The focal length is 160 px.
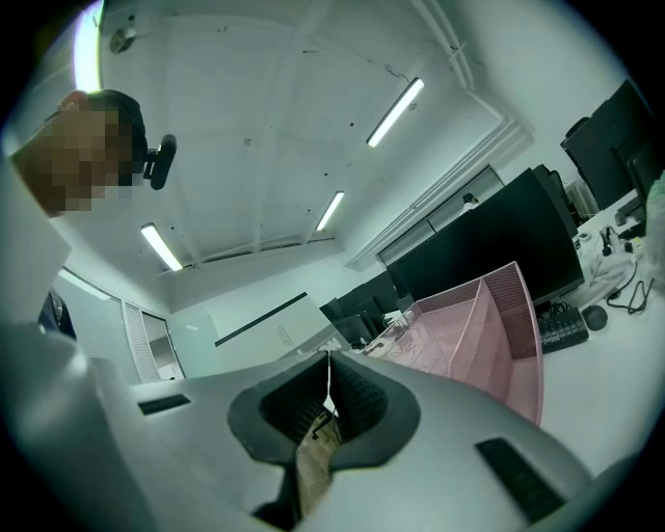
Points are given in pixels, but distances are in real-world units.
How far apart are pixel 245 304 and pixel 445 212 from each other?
4.520 meters

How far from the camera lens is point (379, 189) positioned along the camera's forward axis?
326.5 centimetres

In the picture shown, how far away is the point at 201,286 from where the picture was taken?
8.852ft

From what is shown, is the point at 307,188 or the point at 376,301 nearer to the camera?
the point at 376,301

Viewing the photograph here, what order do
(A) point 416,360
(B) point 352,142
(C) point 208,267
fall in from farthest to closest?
(C) point 208,267, (B) point 352,142, (A) point 416,360

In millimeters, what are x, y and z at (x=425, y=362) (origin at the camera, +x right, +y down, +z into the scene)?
(172, 177, 243)

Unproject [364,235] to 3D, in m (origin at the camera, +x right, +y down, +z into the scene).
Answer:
(0.800, -0.834, 3.993)

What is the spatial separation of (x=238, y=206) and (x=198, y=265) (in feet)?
5.584

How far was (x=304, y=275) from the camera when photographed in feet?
12.527

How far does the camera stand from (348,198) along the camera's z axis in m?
3.603

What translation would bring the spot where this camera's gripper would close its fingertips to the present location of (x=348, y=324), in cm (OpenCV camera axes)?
(13.3, 42.4, 115.2)

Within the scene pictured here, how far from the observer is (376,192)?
3.353 m

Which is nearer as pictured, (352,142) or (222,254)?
(352,142)

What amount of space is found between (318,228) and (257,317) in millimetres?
2286

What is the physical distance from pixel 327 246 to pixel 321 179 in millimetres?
2081

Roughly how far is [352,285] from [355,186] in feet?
8.212

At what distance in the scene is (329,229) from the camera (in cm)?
453.1

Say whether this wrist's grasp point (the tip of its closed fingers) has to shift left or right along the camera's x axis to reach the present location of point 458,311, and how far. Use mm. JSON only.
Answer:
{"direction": "right", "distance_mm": 326}

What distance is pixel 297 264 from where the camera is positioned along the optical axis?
3.886 m

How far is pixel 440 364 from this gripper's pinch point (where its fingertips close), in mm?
242

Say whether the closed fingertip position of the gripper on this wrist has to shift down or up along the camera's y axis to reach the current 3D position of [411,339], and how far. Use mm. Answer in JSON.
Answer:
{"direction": "down", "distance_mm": 133}

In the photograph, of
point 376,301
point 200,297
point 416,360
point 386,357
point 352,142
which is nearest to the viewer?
point 416,360

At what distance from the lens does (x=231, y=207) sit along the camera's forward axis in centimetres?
236.5

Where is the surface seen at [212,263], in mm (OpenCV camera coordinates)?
(-2698, -89, 3006)

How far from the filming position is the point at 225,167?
1.723 meters

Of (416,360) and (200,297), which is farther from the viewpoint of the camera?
(200,297)

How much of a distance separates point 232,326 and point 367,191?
13.652 feet
